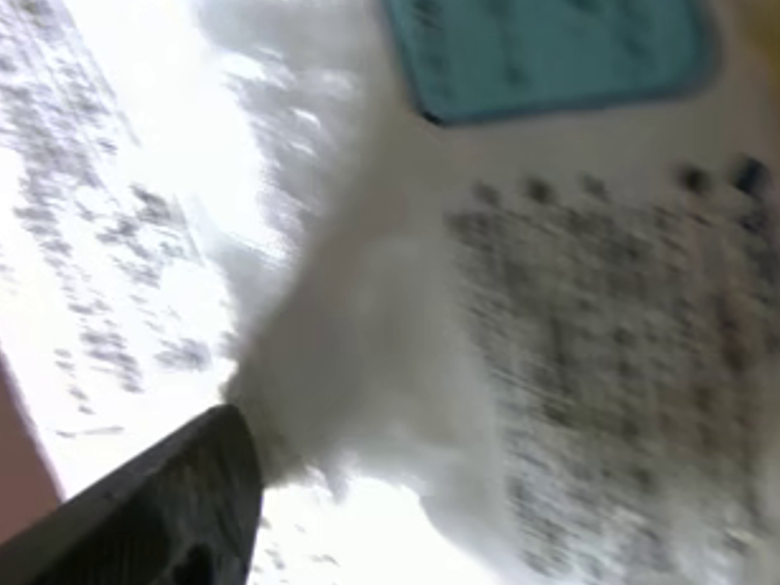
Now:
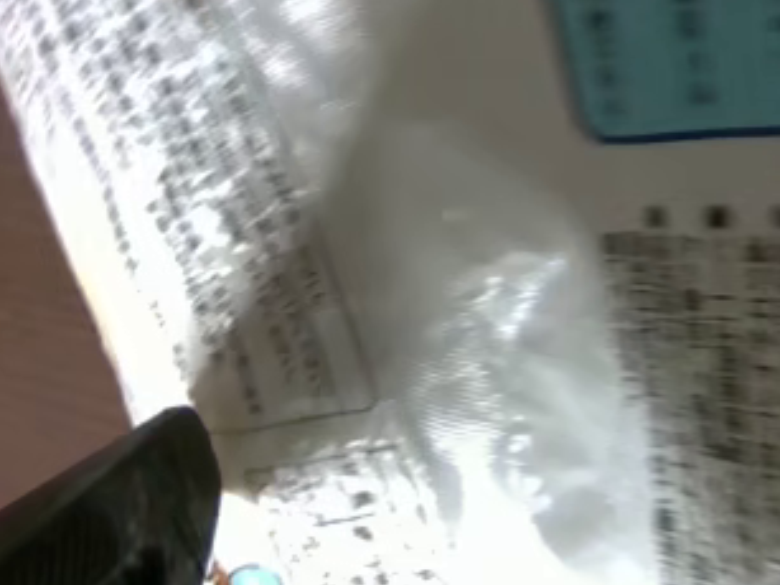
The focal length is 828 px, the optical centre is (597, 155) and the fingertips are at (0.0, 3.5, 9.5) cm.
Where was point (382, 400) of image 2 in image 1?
[263, 390]
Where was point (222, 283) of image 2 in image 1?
[95, 284]
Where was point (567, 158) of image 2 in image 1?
[408, 144]
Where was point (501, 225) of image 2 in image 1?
[359, 213]
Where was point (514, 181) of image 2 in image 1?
[368, 170]
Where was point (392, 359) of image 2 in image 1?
[267, 350]
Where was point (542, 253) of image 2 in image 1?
[390, 237]
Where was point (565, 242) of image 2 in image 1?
[411, 226]
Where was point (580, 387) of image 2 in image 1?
[437, 367]
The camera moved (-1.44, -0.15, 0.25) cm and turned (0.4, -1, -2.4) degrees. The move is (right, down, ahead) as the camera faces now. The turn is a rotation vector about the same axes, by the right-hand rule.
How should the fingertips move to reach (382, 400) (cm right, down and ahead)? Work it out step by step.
Match in image 1: (263, 390)
Lens distortion: small
Without the rotation = (263, 390) rotated by (-0.4, 1, 2.4) degrees = (269, 381)
Shift in x = 269 - 382 = -113 px
Pixels from centre = 269 - 597 = -328 px
Depth = (focal length * move right - pixels from centre * move ahead) / shift = (828 * (-1.44) - (-328) * 0.25) / (-113) = (-1192.32 - (-82)) / (-113) = -1110.32 / (-113) = 9.8 cm
Right of the camera = (x - centre x) * depth / focal length = (382 - 597) * 9.8 / 828 = -2.5 cm
Down from the camera = (y - centre y) * depth / focal length = (400 - 155) * 9.8 / 828 = 2.9 cm
Offset = (right, down, depth) - fingertips = (-2.5, 2.9, 9.8) - (0.0, 3.5, 9.5) = (-2.5, -0.6, 0.3) cm
Between the fingers? maybe
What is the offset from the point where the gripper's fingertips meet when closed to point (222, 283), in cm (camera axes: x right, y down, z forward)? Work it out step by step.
Match in image 1: (95, 284)
Lens distortion: small
Without the rotation = (95, 284) rotated by (-0.4, 1, 2.4) degrees = (109, 268)
Shift in x = 109 - 222 = -113 px
Pixels from centre = 109 - 597 = -488 px
Depth = (focal length * move right - pixels from centre * move ahead) / shift = (828 * (-1.44) - (-488) * 0.25) / (-113) = (-1192.32 - (-122)) / (-113) = -1070.32 / (-113) = 9.5 cm
Right of the camera = (x - centre x) * depth / focal length = (222 - 597) * 9.5 / 828 = -4.3 cm
Down from the camera = (y - centre y) * depth / focal length = (283 - 155) * 9.5 / 828 = 1.5 cm
Offset = (right, down, depth) - fingertips = (-4.3, 1.5, 9.5) - (0.0, 3.5, 9.5) = (-4.3, -2.0, 0.0) cm
Between the fingers? no
